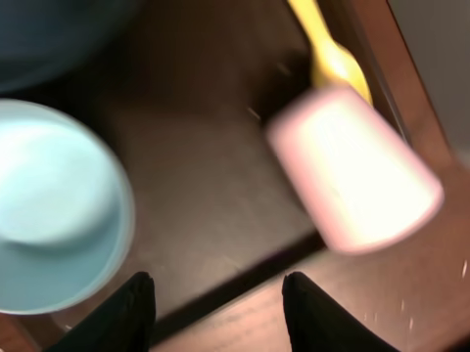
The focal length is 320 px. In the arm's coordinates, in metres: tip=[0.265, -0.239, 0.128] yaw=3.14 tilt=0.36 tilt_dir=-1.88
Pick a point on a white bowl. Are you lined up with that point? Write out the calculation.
White bowl: at (13, 204)
Spot straight below the gripper: (195, 203)
Error right in the picture ≈ -0.119 m
Error up in the picture ≈ 0.002 m
Picture right, in the arm's axes = (cos(yaw), sin(yaw)) = (cos(3.14), sin(3.14)) = (-1.000, 0.002)
Picture up, in the arm's axes = (-sin(yaw), cos(yaw)) = (-0.002, -1.000)
Move = error right · picture right + error up · picture up = -0.119 · (-1.000, 0.002) + 0.002 · (-0.002, -1.000) = (0.119, -0.002) m
New position = tip + move = (0.265, -0.239) + (0.119, -0.002) = (0.384, -0.241) m
Length of the move = √(0.119² + (-0.002)²) = 0.119 m
Lined up (within 0.02 m)? 0.119 ≥ 0.02, so no
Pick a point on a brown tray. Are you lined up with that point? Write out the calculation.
Brown tray: at (224, 196)
Spot straight below the gripper: (195, 203)
Error right in the picture ≈ 0.021 m
Error up in the picture ≈ 0.005 m
Picture right, in the arm's axes = (cos(yaw), sin(yaw)) = (cos(3.14), sin(3.14)) = (-1.000, 0.002)
Picture up, in the arm's axes = (-sin(yaw), cos(yaw)) = (-0.002, -1.000)
Move = error right · picture right + error up · picture up = 0.021 · (-1.000, 0.002) + 0.005 · (-0.002, -1.000) = (-0.021, -0.005) m
New position = tip + move = (0.265, -0.239) + (-0.021, -0.005) = (0.244, -0.244) m
Length of the move = √((-0.021)² + (-0.005)²) = 0.022 m
Lined up (within 0.02 m)? 0.022 ≥ 0.02, so no
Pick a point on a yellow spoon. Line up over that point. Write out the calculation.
Yellow spoon: at (326, 49)
Spot straight below the gripper: (195, 203)
Error right in the picture ≈ 0.087 m
Error up in the picture ≈ 0.104 m
Picture right, in the arm's axes = (cos(yaw), sin(yaw)) = (cos(3.14), sin(3.14)) = (-1.000, 0.002)
Picture up, in the arm's axes = (-sin(yaw), cos(yaw)) = (-0.002, -1.000)
Move = error right · picture right + error up · picture up = 0.087 · (-1.000, 0.002) + 0.104 · (-0.002, -1.000) = (-0.087, -0.104) m
New position = tip + move = (0.265, -0.239) + (-0.087, -0.104) = (0.178, -0.343) m
Length of the move = √((-0.087)² + (-0.104)²) = 0.136 m
Lined up before the move (within 0.02 m)? 0.136 ≥ 0.02, so no
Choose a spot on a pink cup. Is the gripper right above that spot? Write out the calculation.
Pink cup: at (356, 171)
Spot straight below the gripper: (195, 203)
Error right in the picture ≈ 0.086 m
Error up in the picture ≈ 0.027 m
Picture right, in the arm's axes = (cos(yaw), sin(yaw)) = (cos(3.14), sin(3.14)) = (-1.000, 0.002)
Picture up, in the arm's axes = (-sin(yaw), cos(yaw)) = (-0.002, -1.000)
Move = error right · picture right + error up · picture up = 0.086 · (-1.000, 0.002) + 0.027 · (-0.002, -1.000) = (-0.086, -0.027) m
New position = tip + move = (0.265, -0.239) + (-0.086, -0.027) = (0.179, -0.266) m
Length of the move = √((-0.086)² + (-0.027)²) = 0.090 m
Lined up (within 0.02 m)? 0.090 ≥ 0.02, so no
